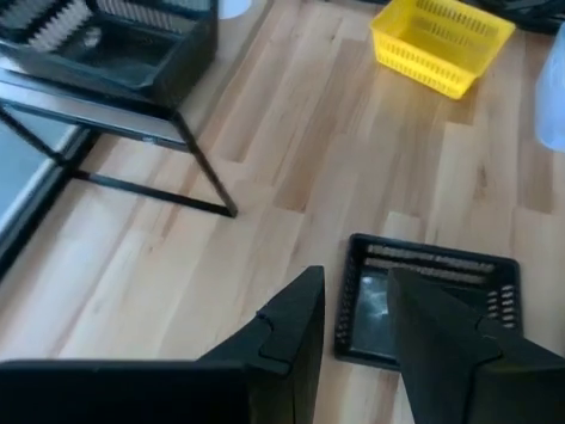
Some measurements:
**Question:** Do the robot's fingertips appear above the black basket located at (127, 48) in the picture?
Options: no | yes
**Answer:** no

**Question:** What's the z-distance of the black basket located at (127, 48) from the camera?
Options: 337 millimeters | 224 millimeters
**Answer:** 337 millimeters

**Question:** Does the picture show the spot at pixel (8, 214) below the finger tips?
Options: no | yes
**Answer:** no

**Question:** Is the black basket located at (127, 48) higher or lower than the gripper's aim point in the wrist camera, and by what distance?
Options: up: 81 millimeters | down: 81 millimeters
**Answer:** up: 81 millimeters

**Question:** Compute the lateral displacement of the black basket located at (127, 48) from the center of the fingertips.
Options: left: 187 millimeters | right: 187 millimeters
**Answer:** left: 187 millimeters

